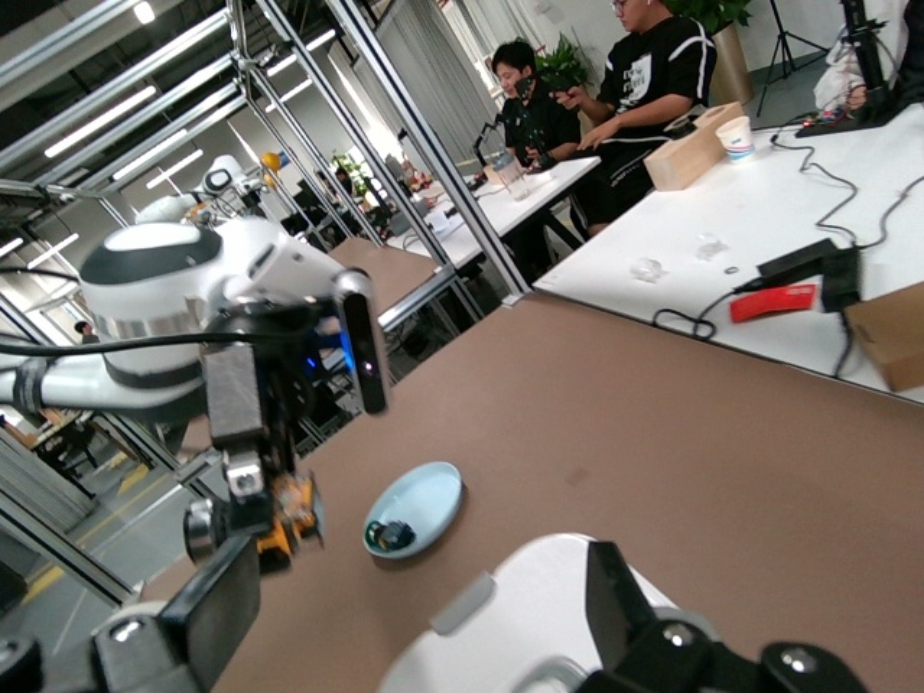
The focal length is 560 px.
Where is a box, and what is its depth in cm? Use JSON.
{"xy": [679, 162], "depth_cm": 132.8}
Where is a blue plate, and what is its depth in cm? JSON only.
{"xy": [425, 498], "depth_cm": 89.4}
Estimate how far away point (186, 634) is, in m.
0.113
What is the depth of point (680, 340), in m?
0.870
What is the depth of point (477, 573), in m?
0.716
